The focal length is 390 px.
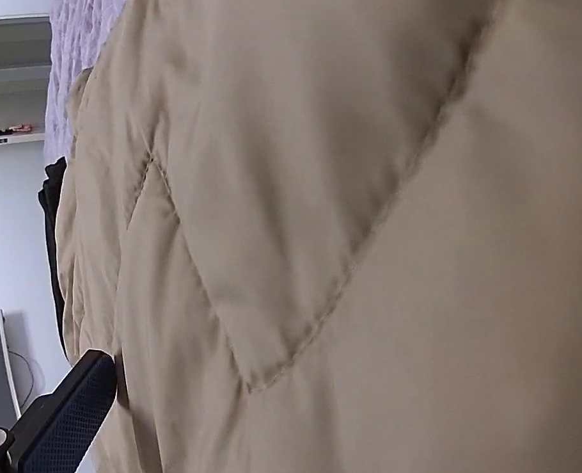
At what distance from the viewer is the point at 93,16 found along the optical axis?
49.4 centimetres

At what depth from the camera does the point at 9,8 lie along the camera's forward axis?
139.4cm

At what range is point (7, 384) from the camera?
1342 mm

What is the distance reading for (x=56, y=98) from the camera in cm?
91.1

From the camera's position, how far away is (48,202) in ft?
2.270

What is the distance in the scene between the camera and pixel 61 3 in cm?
80.2

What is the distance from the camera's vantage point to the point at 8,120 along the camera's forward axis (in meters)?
1.928

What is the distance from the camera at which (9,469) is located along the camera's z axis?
2.23 inches

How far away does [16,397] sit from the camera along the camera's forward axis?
134.0 centimetres
